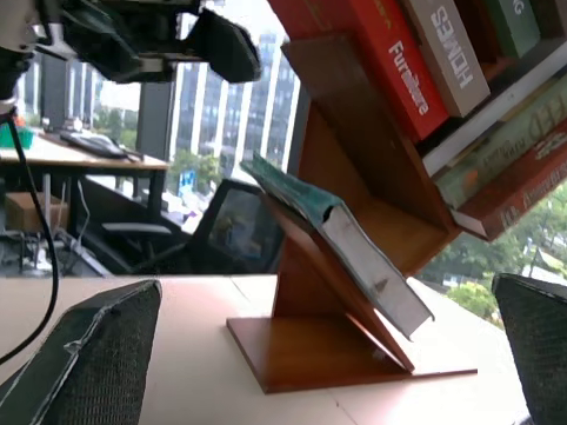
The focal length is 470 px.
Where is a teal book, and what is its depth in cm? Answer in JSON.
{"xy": [325, 211], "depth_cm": 32.0}
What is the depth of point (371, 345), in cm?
57.6
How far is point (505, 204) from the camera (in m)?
0.363
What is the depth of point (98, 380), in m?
0.071
